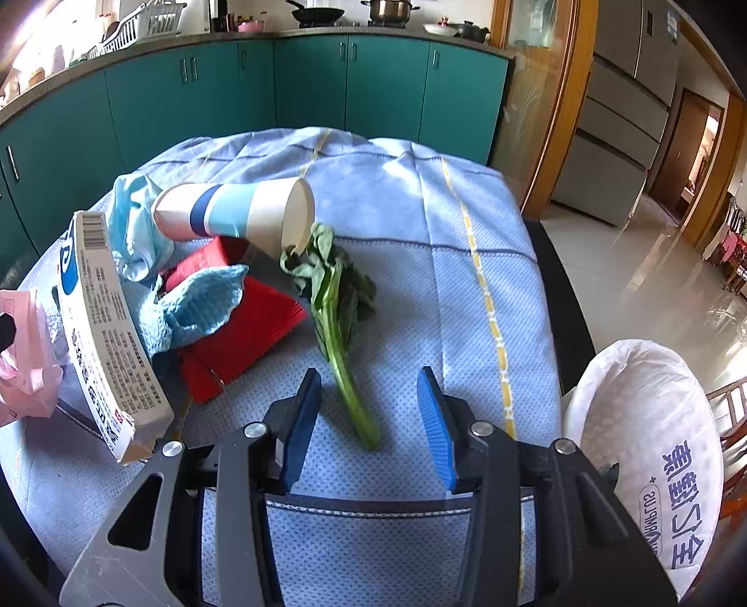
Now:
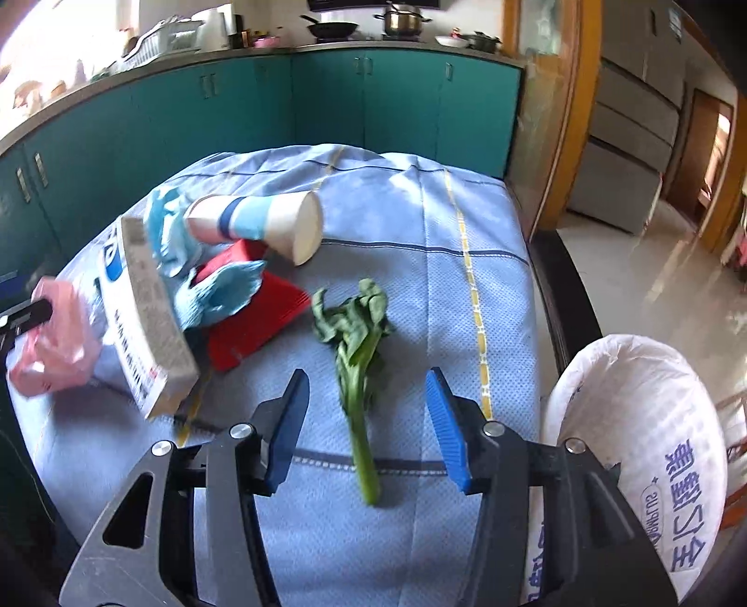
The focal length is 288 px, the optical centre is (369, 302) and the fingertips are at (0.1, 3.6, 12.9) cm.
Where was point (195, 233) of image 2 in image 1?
[164, 229]
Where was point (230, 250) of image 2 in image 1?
[205, 251]
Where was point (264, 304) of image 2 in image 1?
[247, 319]
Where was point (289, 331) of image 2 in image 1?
[279, 350]
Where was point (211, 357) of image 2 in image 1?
[187, 386]
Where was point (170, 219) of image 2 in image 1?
[136, 213]
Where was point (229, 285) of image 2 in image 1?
[203, 298]
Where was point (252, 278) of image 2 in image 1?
[232, 287]
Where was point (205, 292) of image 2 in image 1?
[174, 308]
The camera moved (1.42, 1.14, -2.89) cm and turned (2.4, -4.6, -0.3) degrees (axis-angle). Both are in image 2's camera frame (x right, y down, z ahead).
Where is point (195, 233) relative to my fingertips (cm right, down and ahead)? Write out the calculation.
Match in image 1: (164, 229)
Lens distortion: too large to triangulate
Depth ~ 17.3 cm
Right of the camera ~ -12.4 cm
Down from the camera ~ -4.9 cm
Offset = (right, down, depth) - fingertips = (-12.4, -4.9, 17.3) - (0.1, 3.6, 12.9) = (-12.5, -8.5, 4.4) cm
Between the fingers? no
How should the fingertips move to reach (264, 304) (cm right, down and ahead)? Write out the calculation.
Match in image 1: (247, 319)
Lens distortion: small
Without the rotation = (247, 319) rotated by (-2.4, 4.6, 0.3) degrees = (273, 330)
Shift in y = 330 - 304 = 26 px
Pixels from centre = 330 - 302 = 28 px
Depth = (focal length * move down - pixels from centre * move ahead) / shift = (288 * 1.14 - 28 * (-2.89)) / 26 = (328.32 - (-80.92)) / 26 = 409.24 / 26 = 15.7 cm
Right of the camera ~ -6.0 cm
Down from the camera ~ 0.1 cm
Offset = (right, down, depth) - fingertips = (-6.0, 0.1, 15.7) - (0.1, 3.6, 12.9) = (-6.1, -3.5, 2.8) cm
Between the fingers? no
